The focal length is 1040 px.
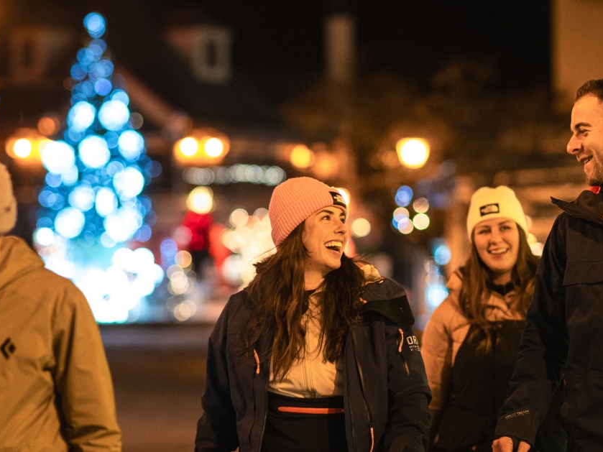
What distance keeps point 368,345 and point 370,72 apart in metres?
34.2

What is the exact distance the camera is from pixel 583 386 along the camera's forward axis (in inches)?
153

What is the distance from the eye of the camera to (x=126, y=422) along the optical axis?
1352 cm

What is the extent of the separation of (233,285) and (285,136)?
27.7 ft

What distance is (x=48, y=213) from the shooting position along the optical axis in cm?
3901

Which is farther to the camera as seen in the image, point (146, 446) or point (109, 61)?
point (109, 61)

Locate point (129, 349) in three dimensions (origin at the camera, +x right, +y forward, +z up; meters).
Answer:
(-4.40, 26.61, -3.17)

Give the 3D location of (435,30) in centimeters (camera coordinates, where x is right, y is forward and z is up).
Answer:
(516, 4004, 755)

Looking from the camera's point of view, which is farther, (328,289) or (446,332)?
(446,332)

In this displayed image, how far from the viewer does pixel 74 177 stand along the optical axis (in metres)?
39.3

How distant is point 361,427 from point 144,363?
749 inches

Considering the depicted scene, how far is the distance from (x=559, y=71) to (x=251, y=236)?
26193mm

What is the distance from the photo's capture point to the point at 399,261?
4861cm

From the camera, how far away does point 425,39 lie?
40.9 metres

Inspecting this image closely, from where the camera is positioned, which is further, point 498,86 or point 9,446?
point 498,86

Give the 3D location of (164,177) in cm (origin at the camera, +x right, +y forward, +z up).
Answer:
(-641, 4846, 228)

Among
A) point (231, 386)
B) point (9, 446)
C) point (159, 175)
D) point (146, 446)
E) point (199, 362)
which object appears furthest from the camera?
point (159, 175)

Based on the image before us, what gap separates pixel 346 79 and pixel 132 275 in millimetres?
12107

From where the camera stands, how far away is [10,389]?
3.37 m

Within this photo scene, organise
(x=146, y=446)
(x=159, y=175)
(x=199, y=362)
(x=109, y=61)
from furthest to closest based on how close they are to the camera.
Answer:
(x=159, y=175), (x=109, y=61), (x=199, y=362), (x=146, y=446)

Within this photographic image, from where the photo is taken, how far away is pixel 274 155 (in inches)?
1977

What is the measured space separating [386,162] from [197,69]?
23897mm

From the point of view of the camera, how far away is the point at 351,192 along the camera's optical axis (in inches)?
1094
